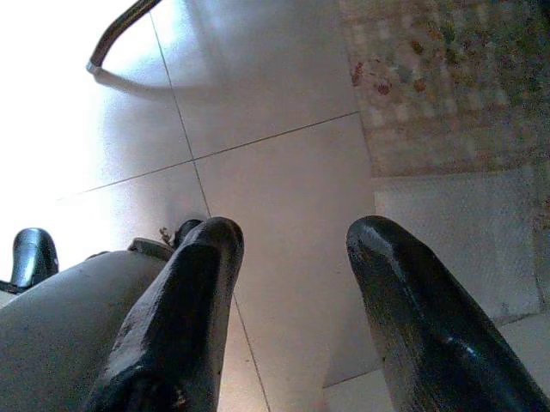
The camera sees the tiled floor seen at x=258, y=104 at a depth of 64.4 centimeters.
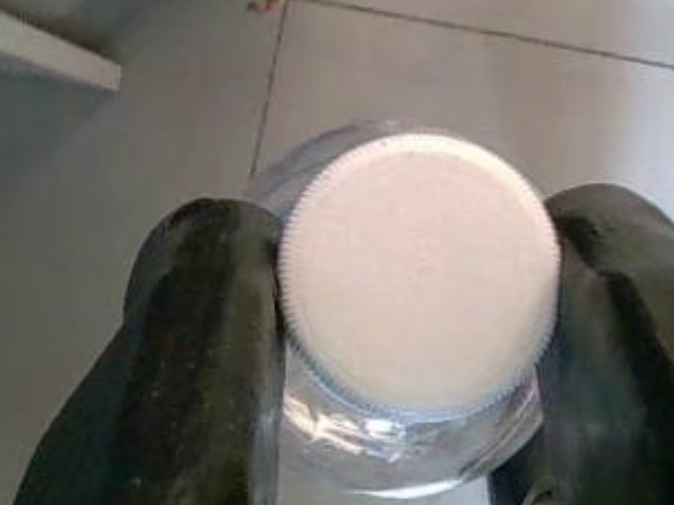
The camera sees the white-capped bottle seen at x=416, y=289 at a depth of 8.8 centimeters.
